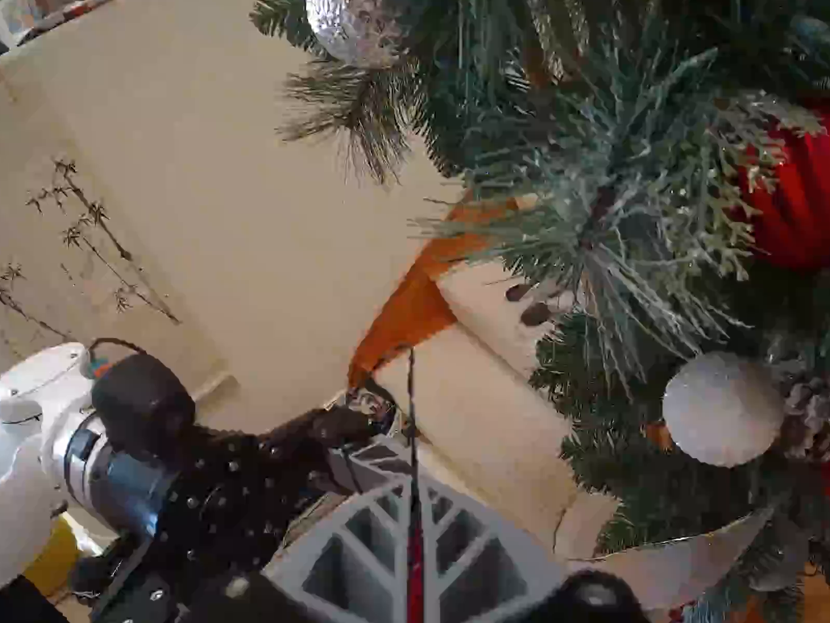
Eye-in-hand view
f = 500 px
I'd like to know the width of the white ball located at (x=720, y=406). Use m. 0.068
